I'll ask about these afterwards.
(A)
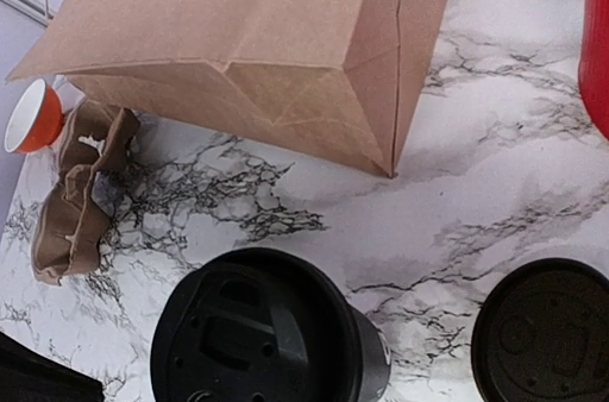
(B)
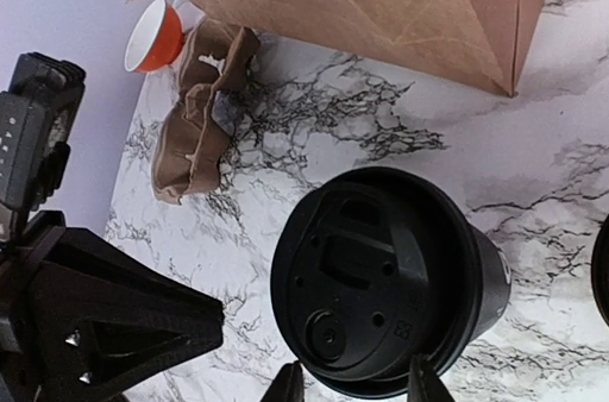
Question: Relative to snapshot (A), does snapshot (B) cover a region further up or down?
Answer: down

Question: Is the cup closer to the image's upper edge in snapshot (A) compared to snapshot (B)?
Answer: no

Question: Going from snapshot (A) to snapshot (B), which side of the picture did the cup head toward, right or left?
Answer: right

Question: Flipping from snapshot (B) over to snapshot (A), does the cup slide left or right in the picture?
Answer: left

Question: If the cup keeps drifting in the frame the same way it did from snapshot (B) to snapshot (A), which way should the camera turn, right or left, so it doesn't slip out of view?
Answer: left

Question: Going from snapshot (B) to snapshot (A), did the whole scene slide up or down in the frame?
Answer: down

